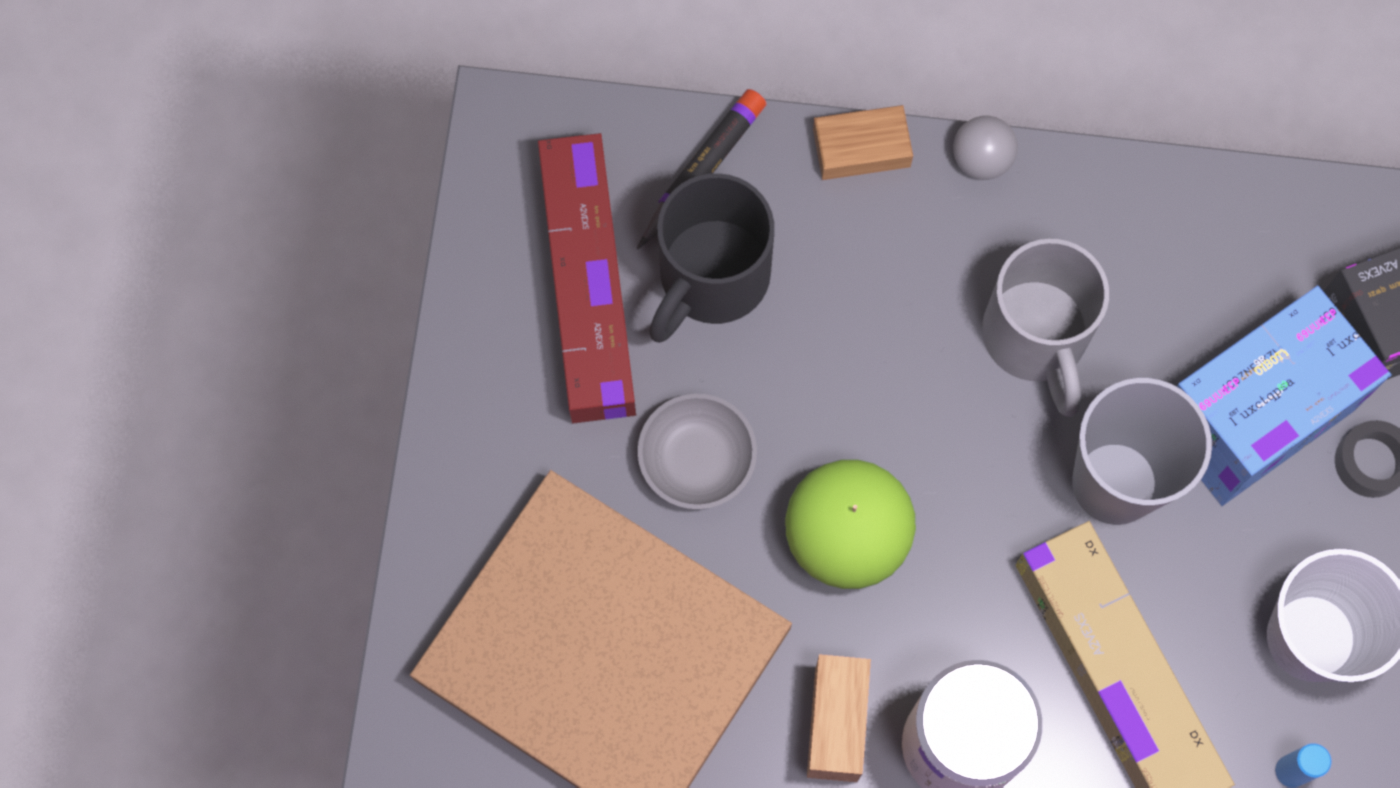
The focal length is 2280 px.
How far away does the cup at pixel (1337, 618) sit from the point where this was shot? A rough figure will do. Approximately 1.5 meters.
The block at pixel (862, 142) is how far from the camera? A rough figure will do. The camera is 1.5 meters from the block at pixel (862, 142).
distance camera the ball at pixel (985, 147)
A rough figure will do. Somewhere near 1.5 meters.
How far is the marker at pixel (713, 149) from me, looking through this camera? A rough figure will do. About 1.5 meters from the camera.
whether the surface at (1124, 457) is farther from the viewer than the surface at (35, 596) no
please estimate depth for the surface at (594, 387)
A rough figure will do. Its depth is about 1.5 meters.
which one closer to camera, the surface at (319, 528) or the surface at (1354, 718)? The surface at (1354, 718), I think.
